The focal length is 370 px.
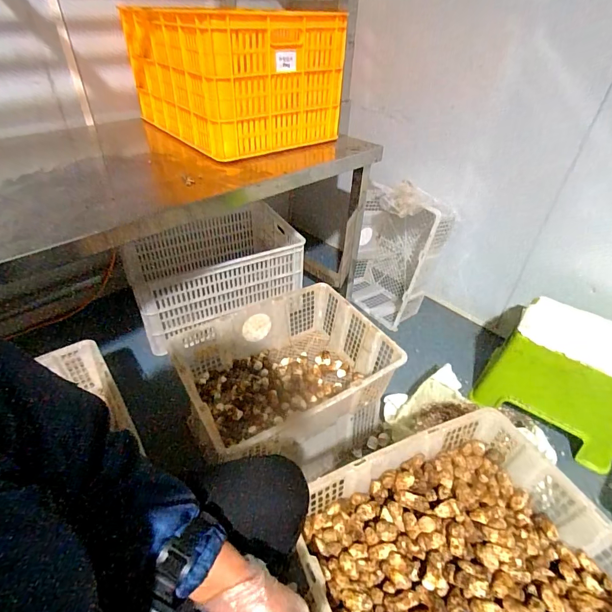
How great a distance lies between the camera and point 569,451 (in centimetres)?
105.9

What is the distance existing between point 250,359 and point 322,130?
26.30 inches

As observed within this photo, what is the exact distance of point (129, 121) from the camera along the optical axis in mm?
1162

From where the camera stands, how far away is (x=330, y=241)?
183.0 centimetres

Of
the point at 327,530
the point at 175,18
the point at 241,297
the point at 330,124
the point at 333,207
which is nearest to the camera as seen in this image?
the point at 327,530

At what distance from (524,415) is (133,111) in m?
1.505

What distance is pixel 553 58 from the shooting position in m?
1.078

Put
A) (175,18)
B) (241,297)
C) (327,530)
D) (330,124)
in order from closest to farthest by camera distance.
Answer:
(327,530), (175,18), (330,124), (241,297)

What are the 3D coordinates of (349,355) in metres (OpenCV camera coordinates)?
(0.122, 0.138, 1.055)

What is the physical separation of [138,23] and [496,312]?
1.425 m

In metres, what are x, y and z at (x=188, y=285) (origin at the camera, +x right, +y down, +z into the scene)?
(-0.367, -0.065, 1.151)

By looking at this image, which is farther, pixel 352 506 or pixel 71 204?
pixel 71 204

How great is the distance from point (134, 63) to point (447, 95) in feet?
3.271

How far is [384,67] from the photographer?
1.298m

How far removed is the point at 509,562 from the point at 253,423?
536 mm

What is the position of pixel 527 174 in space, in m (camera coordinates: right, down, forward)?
(0.743, -0.442, 1.267)

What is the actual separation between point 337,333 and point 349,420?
0.242m

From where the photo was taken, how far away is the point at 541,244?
1.285 meters

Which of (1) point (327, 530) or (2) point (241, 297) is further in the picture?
(2) point (241, 297)

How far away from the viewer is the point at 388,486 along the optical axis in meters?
0.677

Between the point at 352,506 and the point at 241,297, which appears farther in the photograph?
the point at 241,297

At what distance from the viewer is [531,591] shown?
0.568 metres

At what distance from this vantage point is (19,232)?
1072 millimetres
